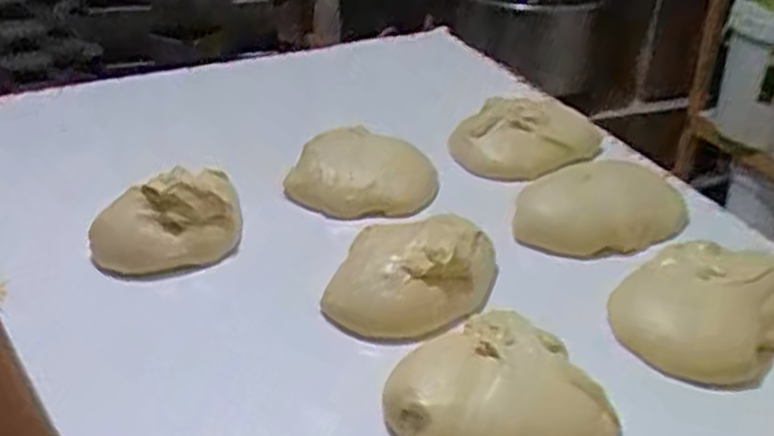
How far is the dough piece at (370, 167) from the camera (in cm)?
111.8
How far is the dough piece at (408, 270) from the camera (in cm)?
90.4
